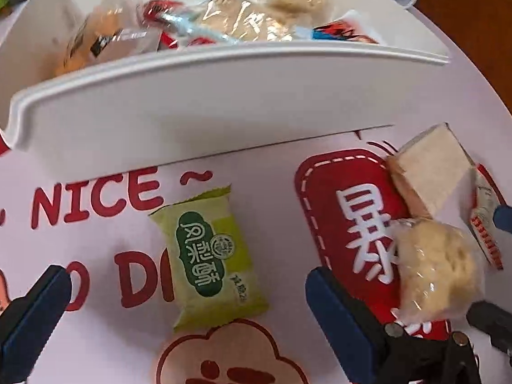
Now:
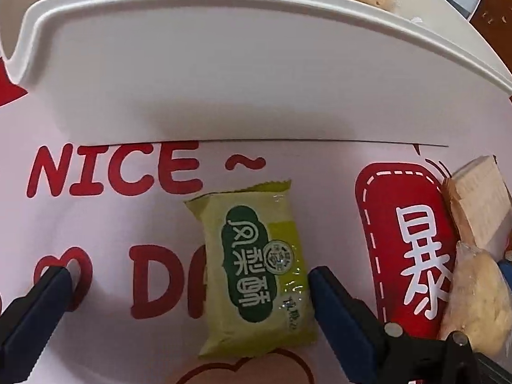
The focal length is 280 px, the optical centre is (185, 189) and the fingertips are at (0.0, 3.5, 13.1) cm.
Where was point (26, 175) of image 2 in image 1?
[28, 212]
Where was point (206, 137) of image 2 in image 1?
[163, 162]
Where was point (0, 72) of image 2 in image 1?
out of view
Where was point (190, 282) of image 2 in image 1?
[161, 274]
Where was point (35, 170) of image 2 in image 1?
[35, 207]
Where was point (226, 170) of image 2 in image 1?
[181, 185]
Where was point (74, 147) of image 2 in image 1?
[62, 185]
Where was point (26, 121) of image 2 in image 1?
[18, 169]
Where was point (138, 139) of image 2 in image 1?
[110, 172]
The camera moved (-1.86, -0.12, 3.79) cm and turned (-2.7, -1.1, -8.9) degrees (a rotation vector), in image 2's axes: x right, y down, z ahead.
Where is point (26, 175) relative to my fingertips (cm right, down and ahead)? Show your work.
Match in image 1: (28, 212)
Lens distortion: too large to triangulate
Depth ≈ 13.6 cm
Right of the camera ≈ -8.7 cm
Down from the camera ≈ -0.8 cm
Offset = (right, down, depth) − fingertips = (-8.7, -0.8, 13.6) − (0.0, 3.5, 13.1) = (-8.7, -4.3, 0.5) cm
Between the fingers? no
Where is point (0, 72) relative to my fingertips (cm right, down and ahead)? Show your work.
Match in image 1: out of view, so can't triangulate
Depth ≈ 17.9 cm
Right of the camera ≈ -15.2 cm
Down from the camera ≈ -9.6 cm
Offset = (right, down, depth) − fingertips = (-15.2, -9.6, 17.9) − (0.0, 3.5, 13.1) = (-15.2, -13.1, 4.8) cm
Between the fingers? no
